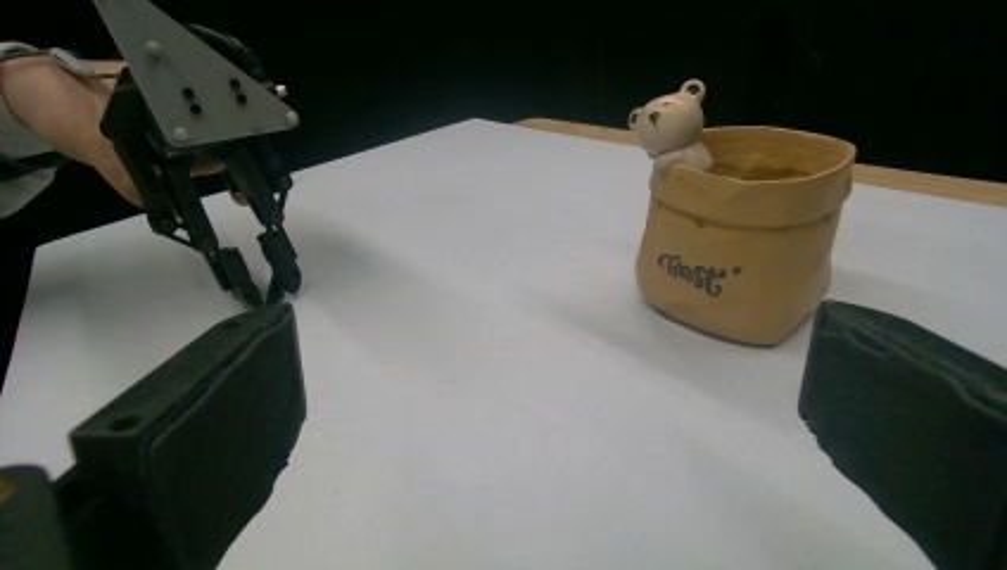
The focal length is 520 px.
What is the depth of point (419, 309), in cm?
29.4
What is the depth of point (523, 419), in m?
0.209
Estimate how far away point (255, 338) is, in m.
0.073
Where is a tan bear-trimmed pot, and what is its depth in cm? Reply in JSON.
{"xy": [742, 217], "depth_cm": 19.9}
